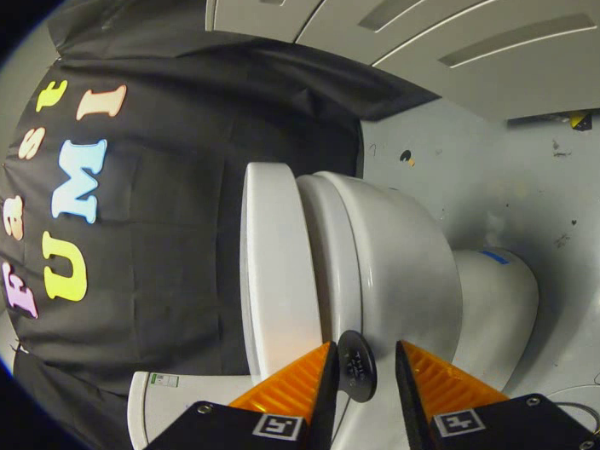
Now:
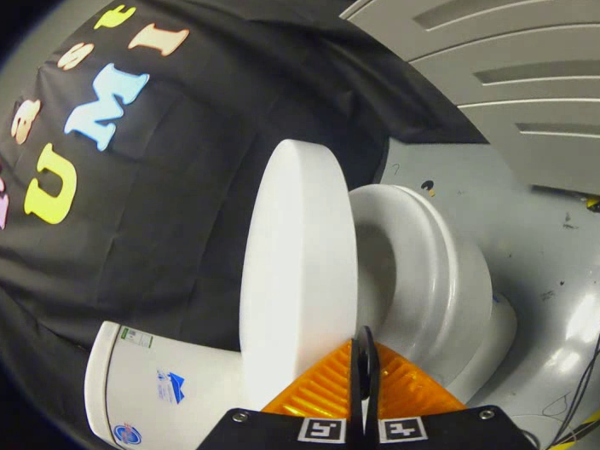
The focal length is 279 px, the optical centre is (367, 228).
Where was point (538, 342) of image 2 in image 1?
[567, 299]
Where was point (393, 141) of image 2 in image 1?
[363, 123]
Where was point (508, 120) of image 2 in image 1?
[429, 59]
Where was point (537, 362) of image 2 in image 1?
[572, 324]
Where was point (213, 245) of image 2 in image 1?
[226, 277]
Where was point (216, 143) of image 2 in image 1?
[191, 181]
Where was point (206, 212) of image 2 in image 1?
[208, 247]
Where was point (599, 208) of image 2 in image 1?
[586, 124]
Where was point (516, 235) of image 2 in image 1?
[507, 183]
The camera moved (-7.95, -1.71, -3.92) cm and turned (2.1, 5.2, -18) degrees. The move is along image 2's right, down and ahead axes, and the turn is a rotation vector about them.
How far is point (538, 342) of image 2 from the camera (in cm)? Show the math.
In image 1: (567, 299)
Lens distortion: too large to triangulate
Depth: about 36.3 cm
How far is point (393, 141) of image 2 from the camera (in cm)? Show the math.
In image 1: (363, 123)
Lens distortion: too large to triangulate
Depth: about 104.4 cm
